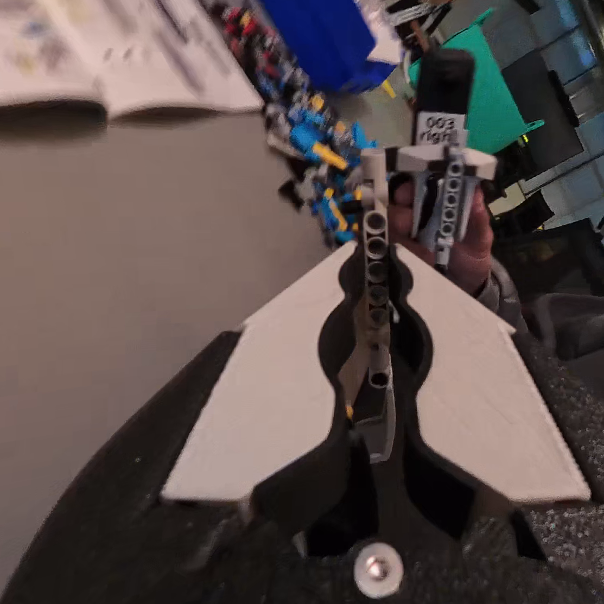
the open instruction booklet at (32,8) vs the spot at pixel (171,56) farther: the spot at pixel (171,56)
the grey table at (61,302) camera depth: 200 mm
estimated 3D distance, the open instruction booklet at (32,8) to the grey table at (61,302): 143 mm
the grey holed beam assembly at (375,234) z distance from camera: 128 mm
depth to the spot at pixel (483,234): 318 mm
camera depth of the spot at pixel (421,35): 2521 mm
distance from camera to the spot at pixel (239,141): 363 mm
